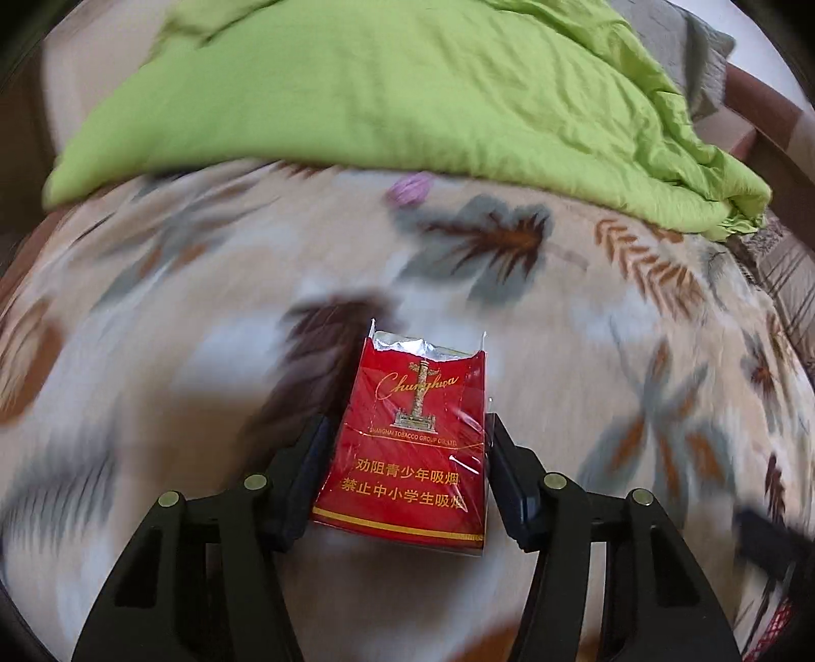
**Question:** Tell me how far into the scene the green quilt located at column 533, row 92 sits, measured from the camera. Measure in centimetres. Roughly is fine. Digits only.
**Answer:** 28

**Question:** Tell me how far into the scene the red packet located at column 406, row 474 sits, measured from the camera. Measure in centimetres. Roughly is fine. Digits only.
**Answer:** 9

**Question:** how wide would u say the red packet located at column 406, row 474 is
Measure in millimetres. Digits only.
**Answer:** 49

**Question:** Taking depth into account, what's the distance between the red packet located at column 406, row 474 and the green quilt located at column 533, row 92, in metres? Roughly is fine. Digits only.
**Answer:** 0.43

